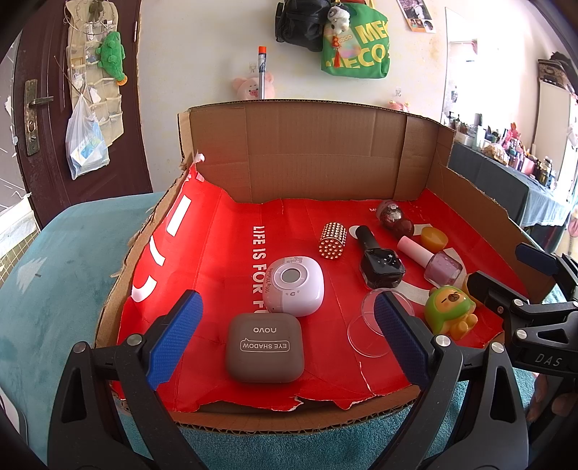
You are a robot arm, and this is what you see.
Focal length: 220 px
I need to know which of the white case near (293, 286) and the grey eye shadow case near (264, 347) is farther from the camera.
white case
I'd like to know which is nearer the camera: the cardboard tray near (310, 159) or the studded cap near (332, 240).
studded cap
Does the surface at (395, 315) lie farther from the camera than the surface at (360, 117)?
no
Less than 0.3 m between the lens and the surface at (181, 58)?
no
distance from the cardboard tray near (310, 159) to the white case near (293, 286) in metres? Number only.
0.179
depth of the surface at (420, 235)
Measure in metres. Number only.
0.251
